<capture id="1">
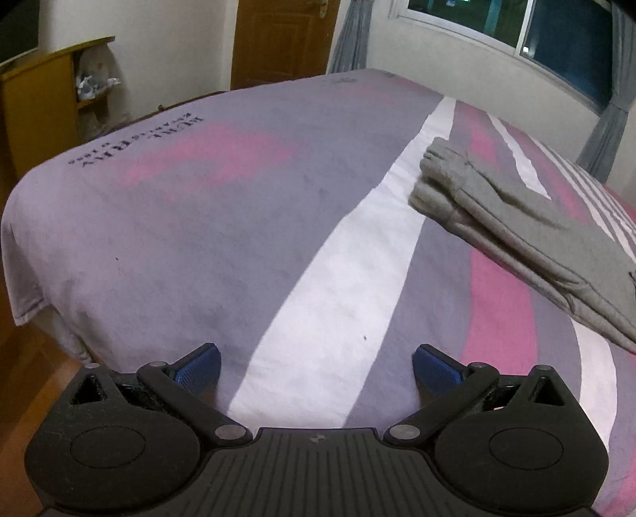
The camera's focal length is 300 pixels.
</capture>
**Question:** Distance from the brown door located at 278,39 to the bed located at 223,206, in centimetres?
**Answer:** 217.2

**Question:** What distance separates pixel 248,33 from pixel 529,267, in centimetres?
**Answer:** 238.0

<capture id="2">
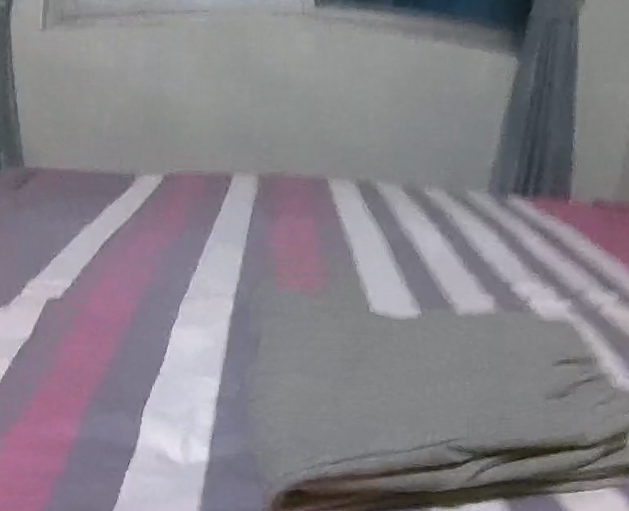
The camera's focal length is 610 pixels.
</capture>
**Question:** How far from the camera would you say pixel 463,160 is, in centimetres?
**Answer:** 214.8

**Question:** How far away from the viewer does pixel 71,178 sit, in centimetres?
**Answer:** 125.7

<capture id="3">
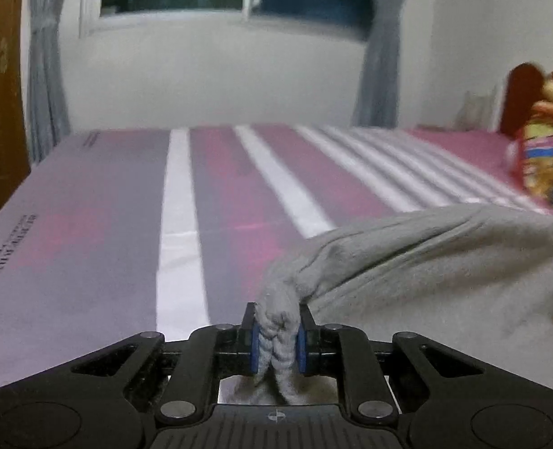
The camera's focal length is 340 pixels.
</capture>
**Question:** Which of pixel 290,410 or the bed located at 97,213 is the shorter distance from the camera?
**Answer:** pixel 290,410

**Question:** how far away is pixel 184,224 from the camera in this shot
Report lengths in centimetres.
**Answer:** 48.5

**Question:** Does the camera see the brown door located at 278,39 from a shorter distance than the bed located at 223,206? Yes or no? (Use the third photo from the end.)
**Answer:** No.

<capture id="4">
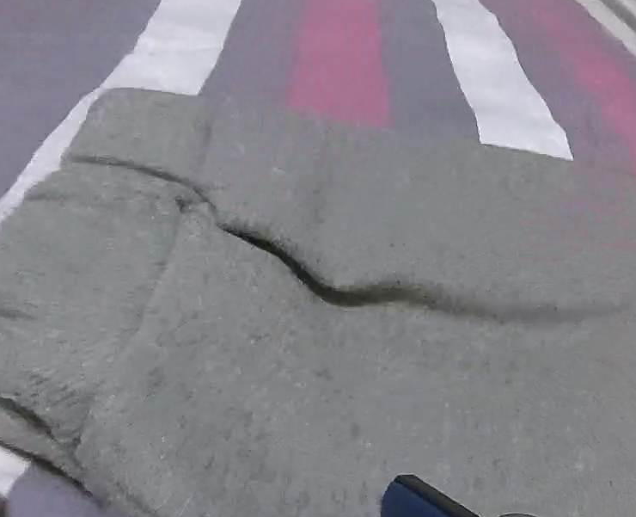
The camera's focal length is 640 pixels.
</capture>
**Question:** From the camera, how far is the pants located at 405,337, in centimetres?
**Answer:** 19.1

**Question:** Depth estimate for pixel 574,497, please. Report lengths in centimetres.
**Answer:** 15.5

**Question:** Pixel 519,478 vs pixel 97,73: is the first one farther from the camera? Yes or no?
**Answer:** No.

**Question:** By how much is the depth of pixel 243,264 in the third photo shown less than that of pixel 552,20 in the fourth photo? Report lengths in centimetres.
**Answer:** 15.7

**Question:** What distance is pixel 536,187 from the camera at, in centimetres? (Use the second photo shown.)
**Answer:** 208.8

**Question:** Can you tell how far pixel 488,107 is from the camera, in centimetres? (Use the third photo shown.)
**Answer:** 146.3

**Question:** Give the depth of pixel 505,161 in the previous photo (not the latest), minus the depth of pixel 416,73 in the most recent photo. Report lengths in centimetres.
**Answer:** 57.0

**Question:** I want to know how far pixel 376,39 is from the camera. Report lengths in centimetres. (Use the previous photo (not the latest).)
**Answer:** 173.8

